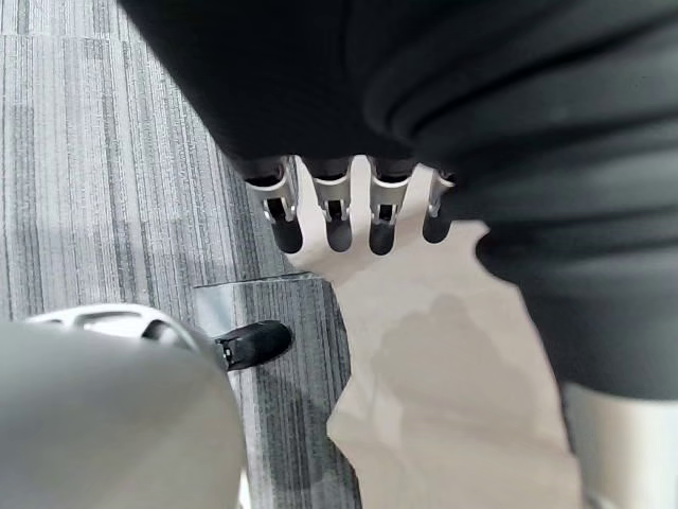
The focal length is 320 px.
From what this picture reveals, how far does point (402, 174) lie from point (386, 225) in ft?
0.141

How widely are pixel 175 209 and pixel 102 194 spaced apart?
11.7cm

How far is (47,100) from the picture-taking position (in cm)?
54.1

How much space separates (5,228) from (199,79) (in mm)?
656

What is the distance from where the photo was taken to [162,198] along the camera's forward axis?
0.561 meters

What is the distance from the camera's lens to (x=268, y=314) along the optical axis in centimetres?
56.8

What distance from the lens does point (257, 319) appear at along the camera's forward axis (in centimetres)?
56.2

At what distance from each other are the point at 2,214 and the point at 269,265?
41.2cm

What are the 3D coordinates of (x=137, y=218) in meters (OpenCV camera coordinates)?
(-0.361, -0.078, 0.549)

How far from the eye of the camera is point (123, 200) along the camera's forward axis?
549 mm

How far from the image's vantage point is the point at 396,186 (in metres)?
0.140

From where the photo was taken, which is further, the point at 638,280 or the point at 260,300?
the point at 260,300

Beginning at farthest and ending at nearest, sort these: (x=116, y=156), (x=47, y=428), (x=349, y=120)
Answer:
1. (x=116, y=156)
2. (x=47, y=428)
3. (x=349, y=120)

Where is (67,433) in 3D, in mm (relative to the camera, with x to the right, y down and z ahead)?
(-94, 56, 106)

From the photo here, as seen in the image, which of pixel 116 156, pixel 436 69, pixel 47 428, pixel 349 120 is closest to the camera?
pixel 436 69

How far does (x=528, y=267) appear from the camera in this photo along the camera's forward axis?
0.066 meters

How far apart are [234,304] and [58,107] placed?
45.2 centimetres

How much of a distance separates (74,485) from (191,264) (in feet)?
1.606

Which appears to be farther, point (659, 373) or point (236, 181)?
point (236, 181)

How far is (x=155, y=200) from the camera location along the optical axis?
55.8 centimetres

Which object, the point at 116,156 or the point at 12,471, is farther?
the point at 116,156

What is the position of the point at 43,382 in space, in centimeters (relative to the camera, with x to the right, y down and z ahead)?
(-10.7, 4.1, 11.2)

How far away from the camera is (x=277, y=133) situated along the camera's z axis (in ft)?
0.261
